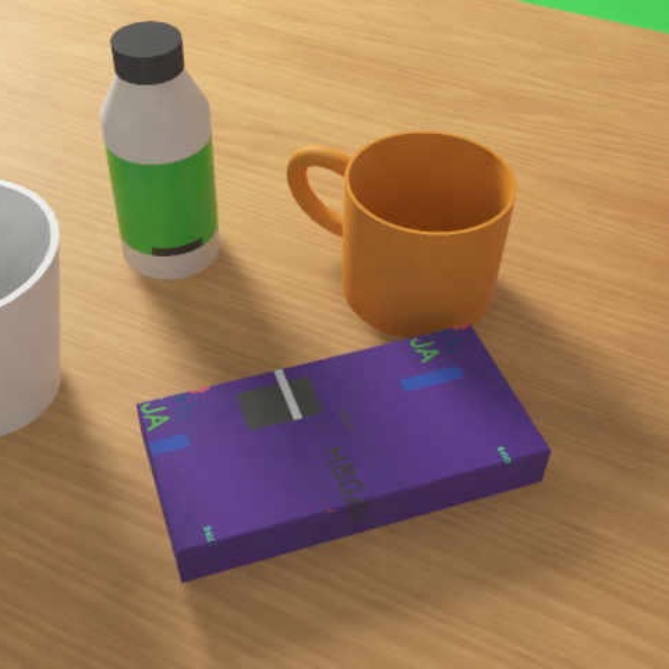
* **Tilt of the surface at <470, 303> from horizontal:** 88 deg
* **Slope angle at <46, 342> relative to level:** 81 deg
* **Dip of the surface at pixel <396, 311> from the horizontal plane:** 88 deg
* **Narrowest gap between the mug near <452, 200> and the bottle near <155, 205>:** 3.5 cm
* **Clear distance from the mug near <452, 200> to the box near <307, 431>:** 1.3 cm
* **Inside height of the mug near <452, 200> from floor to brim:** 6.1 cm
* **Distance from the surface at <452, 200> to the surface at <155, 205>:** 14.3 cm
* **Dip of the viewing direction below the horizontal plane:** 46 deg
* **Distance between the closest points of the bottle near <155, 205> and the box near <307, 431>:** 9.0 cm
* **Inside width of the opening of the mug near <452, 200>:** 7.1 cm
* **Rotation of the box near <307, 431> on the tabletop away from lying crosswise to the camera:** 20 deg
